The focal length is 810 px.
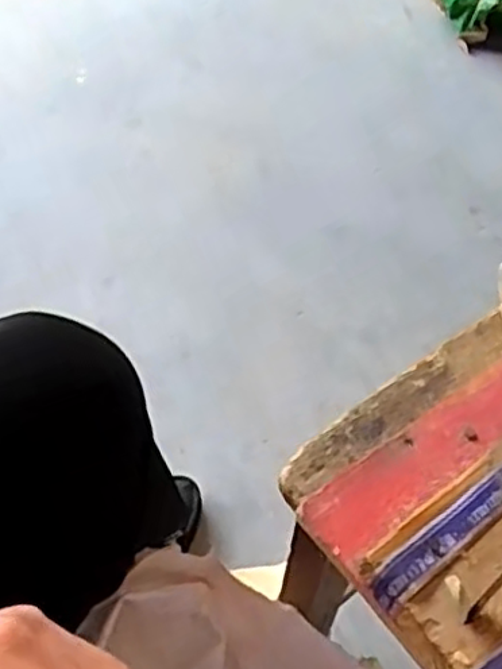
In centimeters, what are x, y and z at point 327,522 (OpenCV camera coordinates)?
(3.6, 8.8, 38.6)

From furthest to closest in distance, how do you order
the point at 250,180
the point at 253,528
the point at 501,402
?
the point at 250,180 > the point at 253,528 > the point at 501,402

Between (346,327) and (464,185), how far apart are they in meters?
0.331

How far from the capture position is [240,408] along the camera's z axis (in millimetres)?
983

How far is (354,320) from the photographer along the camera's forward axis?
104.7 centimetres

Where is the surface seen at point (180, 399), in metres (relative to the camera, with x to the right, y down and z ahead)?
(-0.084, 0.078, 0.986)

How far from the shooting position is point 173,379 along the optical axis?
1.002 meters

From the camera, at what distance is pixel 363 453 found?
1.374ft

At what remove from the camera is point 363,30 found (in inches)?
58.31

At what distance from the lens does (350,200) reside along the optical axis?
45.86 inches

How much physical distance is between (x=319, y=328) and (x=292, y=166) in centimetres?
30.6

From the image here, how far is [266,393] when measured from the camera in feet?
3.258

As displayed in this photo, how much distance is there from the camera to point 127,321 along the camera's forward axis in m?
1.042

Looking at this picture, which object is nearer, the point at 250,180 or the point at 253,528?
the point at 253,528

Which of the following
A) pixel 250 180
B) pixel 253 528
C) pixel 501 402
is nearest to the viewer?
pixel 501 402

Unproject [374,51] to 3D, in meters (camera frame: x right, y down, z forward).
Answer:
(0.227, -0.519, 1.465)

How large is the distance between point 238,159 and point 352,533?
3.040 feet

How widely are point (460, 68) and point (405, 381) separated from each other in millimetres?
1188

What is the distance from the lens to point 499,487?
0.381m

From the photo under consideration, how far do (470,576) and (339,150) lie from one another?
0.954 metres

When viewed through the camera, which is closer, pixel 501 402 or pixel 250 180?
pixel 501 402

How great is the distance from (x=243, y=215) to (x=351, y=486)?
32.13 inches
